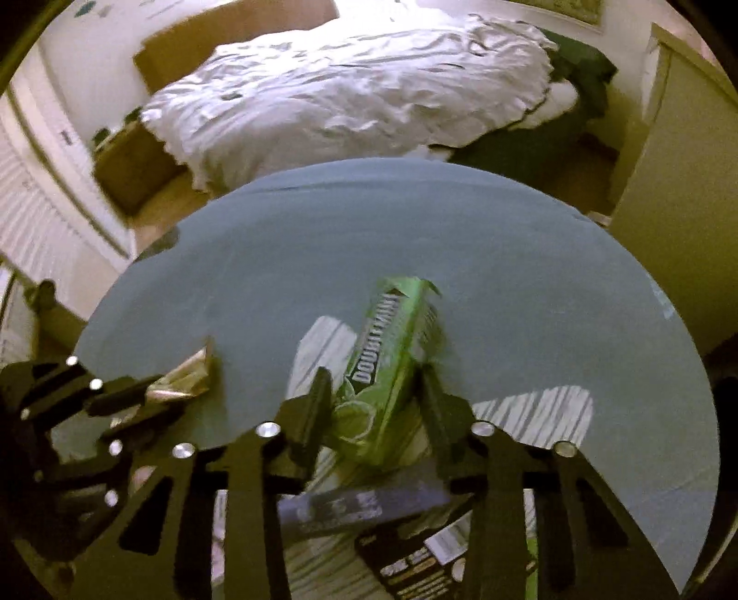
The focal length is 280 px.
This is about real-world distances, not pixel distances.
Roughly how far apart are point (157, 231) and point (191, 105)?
0.67 meters

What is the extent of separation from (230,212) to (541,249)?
0.745 ft

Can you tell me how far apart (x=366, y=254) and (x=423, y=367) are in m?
0.08

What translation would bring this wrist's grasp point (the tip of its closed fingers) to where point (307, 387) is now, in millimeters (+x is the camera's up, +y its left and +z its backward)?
(-3, 33, -6)

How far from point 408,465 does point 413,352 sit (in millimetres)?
50

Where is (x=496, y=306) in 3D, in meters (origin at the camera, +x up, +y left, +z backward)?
(0.000, -0.066, -0.140)

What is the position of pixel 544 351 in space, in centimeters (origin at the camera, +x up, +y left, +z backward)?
(-2.3, -8.8, -12.6)

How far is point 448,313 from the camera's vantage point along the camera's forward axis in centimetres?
14.3

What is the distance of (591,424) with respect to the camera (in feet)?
0.34

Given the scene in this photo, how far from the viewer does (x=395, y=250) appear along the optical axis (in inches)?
6.45

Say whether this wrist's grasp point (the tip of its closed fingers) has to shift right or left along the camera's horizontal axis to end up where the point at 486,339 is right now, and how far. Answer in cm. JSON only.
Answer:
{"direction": "right", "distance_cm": 5.6}

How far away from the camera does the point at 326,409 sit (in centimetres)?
10.1

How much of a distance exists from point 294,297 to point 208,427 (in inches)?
3.57

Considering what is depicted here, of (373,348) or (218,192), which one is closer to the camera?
(373,348)

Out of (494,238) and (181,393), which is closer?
(181,393)

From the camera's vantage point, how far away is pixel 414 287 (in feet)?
0.41

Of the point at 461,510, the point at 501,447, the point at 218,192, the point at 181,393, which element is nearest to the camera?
the point at 501,447

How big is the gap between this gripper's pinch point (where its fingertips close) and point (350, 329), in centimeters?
3.3

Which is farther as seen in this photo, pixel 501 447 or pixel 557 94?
pixel 557 94

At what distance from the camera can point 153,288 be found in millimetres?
178

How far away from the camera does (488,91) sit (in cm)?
44.0

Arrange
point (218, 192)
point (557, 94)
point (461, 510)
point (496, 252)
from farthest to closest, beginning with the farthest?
point (557, 94) > point (218, 192) > point (496, 252) > point (461, 510)

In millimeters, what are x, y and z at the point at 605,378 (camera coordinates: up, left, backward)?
(-38, -126, -112)

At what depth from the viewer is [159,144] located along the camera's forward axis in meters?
1.15

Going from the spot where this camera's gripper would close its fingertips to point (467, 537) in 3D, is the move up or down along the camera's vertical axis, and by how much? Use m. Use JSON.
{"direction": "down", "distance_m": 0.061}

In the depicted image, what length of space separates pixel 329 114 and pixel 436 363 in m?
0.39

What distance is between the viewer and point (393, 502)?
0.10 metres
